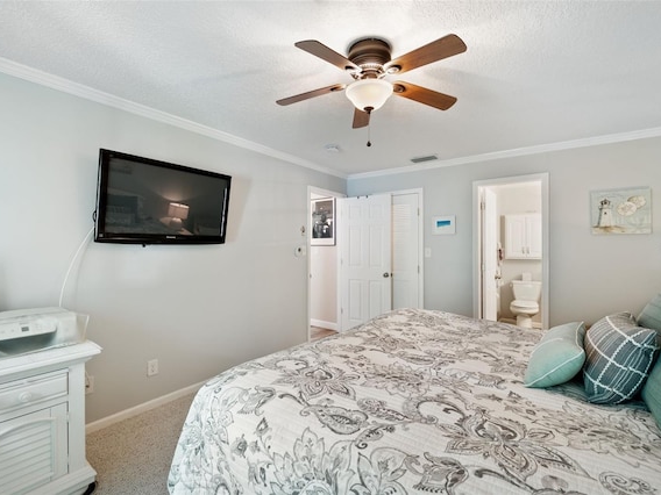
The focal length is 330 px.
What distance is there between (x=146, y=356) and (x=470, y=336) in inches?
96.7

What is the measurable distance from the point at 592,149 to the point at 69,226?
457cm

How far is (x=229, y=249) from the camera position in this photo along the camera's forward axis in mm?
3235

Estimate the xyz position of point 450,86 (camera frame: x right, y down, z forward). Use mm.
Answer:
(808, -1082, 2196)

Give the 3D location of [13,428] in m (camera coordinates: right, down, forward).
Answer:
(-1.47, 0.84, 1.51)

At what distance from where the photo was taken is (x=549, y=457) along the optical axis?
36.0 inches

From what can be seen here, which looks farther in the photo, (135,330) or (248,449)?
(135,330)

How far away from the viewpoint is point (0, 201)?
1.92 m

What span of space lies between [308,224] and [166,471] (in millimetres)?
2858

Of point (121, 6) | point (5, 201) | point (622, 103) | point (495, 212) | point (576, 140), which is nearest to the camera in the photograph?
point (121, 6)

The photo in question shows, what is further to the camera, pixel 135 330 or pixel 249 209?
pixel 249 209

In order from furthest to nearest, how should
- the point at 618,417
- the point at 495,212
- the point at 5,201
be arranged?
the point at 495,212, the point at 5,201, the point at 618,417

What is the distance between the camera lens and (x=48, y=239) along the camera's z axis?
210 cm

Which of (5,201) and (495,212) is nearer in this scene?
(5,201)

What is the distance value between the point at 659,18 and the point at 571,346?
1597 millimetres

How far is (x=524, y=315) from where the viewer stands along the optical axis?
4804mm

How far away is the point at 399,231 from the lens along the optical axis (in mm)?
4484

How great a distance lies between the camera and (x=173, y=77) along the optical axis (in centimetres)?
208

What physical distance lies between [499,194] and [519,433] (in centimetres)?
506

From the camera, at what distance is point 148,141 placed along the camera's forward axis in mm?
2604

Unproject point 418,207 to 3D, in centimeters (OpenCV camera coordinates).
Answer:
(116, -53, 430)

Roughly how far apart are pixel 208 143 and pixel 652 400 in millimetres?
3294

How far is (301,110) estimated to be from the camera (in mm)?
2583
